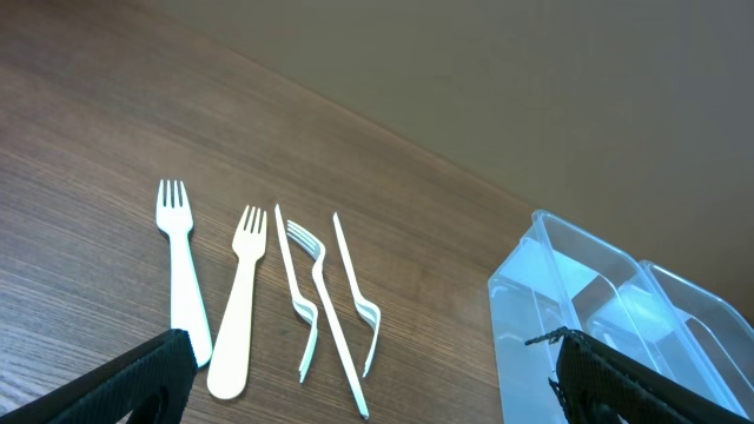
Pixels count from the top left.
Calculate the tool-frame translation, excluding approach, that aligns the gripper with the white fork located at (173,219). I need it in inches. 6.2 in left / 2.5 in down
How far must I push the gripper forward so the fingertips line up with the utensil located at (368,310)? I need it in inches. 6.9 in
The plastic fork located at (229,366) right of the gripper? no
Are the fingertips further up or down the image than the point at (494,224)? down
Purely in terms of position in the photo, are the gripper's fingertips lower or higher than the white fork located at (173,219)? lower
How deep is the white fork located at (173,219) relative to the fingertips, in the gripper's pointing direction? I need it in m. 0.192 m
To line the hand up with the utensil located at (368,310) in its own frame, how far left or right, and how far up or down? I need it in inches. 0.3 in left / 5.4 in down
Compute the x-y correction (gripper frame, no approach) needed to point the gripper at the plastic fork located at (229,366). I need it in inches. 3.6 in left / 4.5 in down
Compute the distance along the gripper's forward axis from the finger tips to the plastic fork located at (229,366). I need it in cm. 9.7 cm
